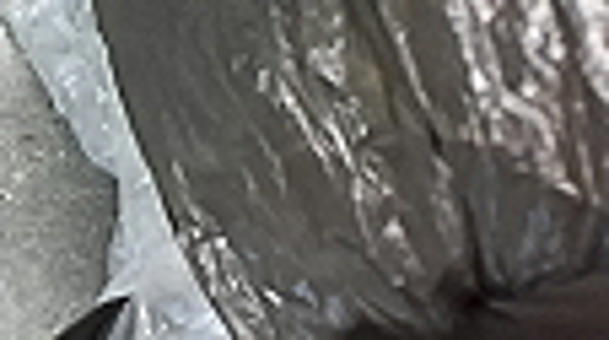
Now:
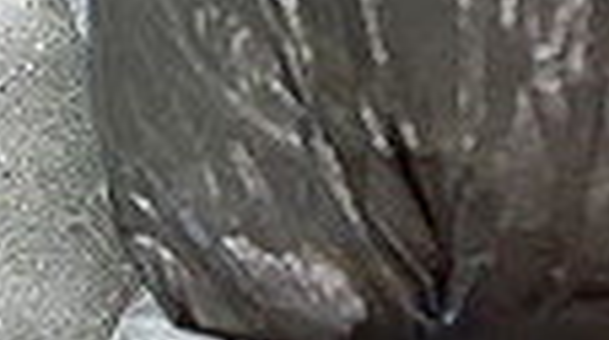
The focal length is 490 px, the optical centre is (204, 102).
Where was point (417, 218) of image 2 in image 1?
out of view
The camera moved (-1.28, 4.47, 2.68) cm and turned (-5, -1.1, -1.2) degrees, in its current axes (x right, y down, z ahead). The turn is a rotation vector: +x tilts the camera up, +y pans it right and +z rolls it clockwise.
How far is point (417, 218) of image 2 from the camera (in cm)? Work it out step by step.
Same point in image 1: out of view, so can't triangulate
Depth ≈ 12.3 cm
